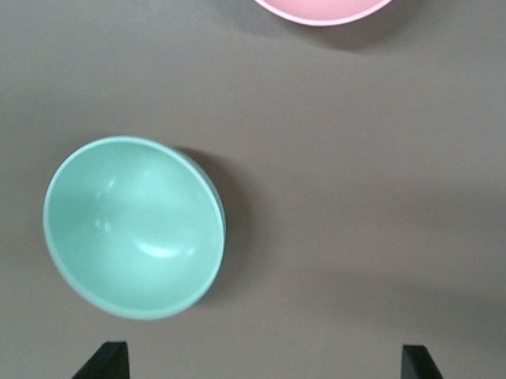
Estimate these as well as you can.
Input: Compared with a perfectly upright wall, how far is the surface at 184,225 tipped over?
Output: 83 deg
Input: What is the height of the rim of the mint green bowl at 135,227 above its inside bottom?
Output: 5 centimeters
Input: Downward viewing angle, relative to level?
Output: 71 deg
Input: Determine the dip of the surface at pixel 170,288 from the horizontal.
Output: 59 deg
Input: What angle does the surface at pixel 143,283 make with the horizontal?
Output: 56 deg
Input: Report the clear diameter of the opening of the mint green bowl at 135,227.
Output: 13 centimeters
